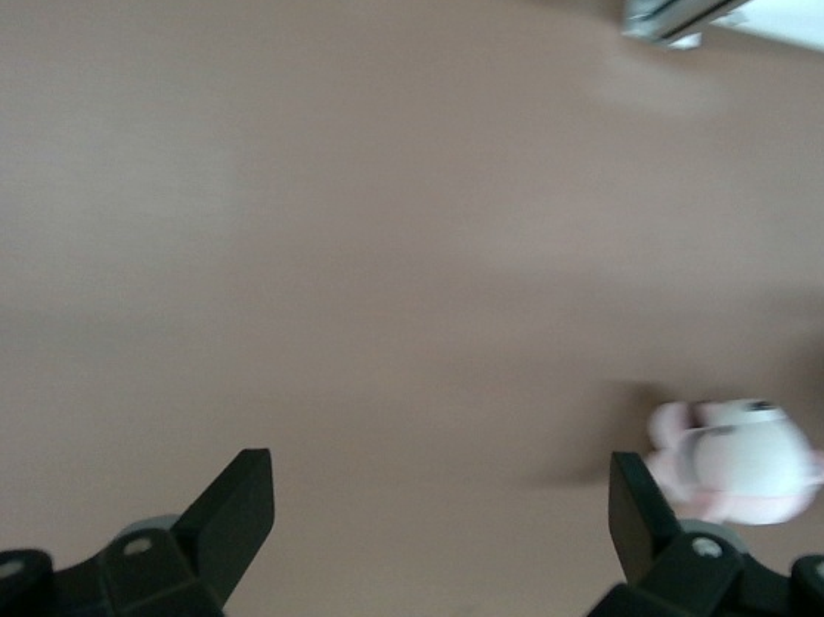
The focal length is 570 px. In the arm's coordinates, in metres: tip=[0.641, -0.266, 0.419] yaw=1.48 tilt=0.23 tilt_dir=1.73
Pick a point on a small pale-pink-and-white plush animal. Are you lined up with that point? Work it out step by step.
Small pale-pink-and-white plush animal: at (733, 461)
Where the gripper would land: (374, 319)
Gap right in the picture ≈ 0.307 m
Gap up in the picture ≈ -0.124 m
Picture right, in the arm's axes = (cos(yaw), sin(yaw)) = (cos(1.48), sin(1.48)) = (0.091, 0.996)
Picture up, in the arm's axes = (-sin(yaw), cos(yaw)) = (-0.996, 0.091)
Move = gap right * picture right + gap up * picture up = 0.307 * (0.091, 0.996) + (-0.124) * (-0.996, 0.091) = (0.151, 0.294) m
New position = tip + move = (0.641, -0.266) + (0.151, 0.294) = (0.792, 0.028) m
Length of the move = sqrt(0.151^2 + 0.294^2) = 0.331 m
Lined up (within 0.02 m)? 0.331 >= 0.02, so no
